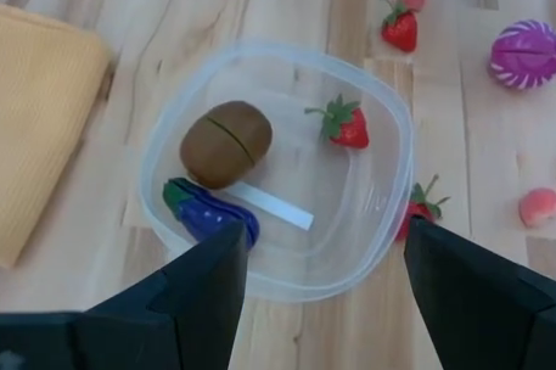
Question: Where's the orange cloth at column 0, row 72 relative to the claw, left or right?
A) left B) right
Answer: A) left

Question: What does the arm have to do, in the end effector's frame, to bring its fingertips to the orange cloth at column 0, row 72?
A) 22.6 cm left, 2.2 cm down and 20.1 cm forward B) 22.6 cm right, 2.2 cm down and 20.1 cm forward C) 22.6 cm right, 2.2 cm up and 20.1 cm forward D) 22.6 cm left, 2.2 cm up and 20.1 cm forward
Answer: D) 22.6 cm left, 2.2 cm up and 20.1 cm forward

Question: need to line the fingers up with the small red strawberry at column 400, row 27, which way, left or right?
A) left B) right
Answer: B) right

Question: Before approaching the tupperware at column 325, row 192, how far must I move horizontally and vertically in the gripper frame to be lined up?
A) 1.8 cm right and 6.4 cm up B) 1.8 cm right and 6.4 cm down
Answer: B) 1.8 cm right and 6.4 cm down

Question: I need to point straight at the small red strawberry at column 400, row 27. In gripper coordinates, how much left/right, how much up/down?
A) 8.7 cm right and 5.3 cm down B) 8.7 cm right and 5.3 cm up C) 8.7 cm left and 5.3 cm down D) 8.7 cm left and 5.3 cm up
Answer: B) 8.7 cm right and 5.3 cm up

